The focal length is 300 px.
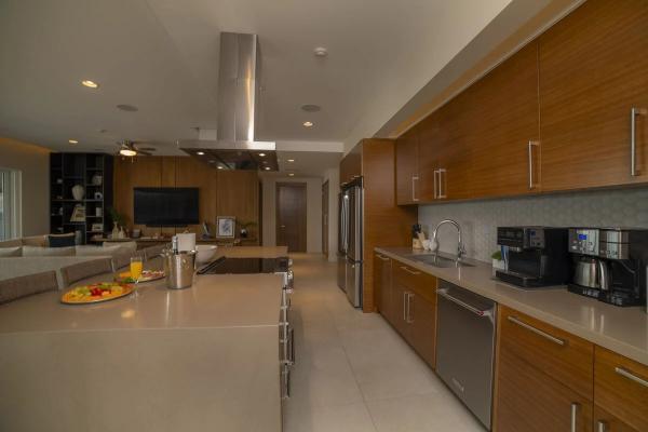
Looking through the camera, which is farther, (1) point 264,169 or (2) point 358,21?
(1) point 264,169

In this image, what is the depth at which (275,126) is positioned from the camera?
446 centimetres

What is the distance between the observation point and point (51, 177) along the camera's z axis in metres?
6.18

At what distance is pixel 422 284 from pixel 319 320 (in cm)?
148

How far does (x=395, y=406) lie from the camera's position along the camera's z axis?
1.89 m

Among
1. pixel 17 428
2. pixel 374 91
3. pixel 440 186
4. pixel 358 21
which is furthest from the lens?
pixel 374 91

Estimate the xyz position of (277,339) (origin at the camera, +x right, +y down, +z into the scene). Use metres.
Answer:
(-0.18, 0.48, 1.16)

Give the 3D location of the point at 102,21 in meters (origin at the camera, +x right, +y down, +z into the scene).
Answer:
(-1.53, -1.34, 2.04)

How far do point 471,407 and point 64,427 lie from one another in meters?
1.93

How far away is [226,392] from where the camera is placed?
3.74 ft

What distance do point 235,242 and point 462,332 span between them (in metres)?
5.15

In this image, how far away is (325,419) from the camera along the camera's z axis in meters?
1.77

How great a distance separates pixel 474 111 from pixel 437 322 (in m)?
1.51

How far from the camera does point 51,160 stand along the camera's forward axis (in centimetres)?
616

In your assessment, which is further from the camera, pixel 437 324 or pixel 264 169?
pixel 264 169

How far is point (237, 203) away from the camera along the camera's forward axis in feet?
22.0

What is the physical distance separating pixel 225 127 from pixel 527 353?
2.30 m

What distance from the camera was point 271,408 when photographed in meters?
1.16

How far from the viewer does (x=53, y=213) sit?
612cm

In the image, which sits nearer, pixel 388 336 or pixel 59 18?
pixel 59 18

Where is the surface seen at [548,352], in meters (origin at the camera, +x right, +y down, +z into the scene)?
(0.93, 0.57, 1.23)

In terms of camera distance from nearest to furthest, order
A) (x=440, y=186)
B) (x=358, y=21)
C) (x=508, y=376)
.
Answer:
(x=508, y=376)
(x=358, y=21)
(x=440, y=186)

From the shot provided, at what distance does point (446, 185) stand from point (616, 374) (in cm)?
168
